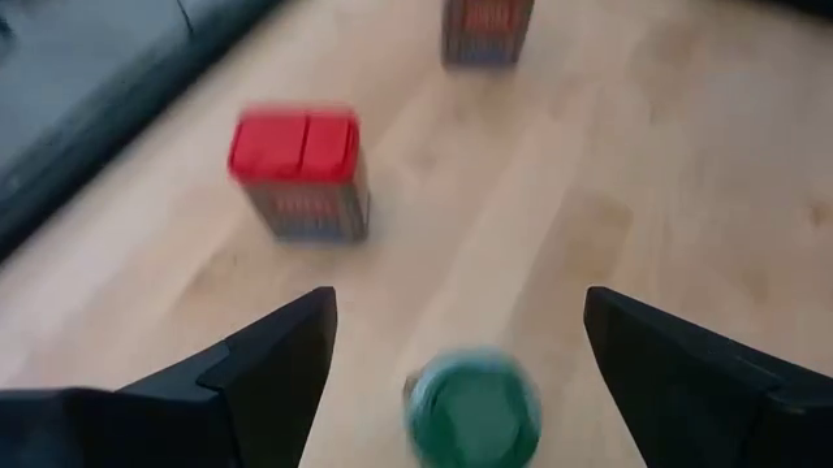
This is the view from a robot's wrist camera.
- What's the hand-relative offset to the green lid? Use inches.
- right by 0.3 inches, then down by 1.8 inches, then forward by 0.6 inches
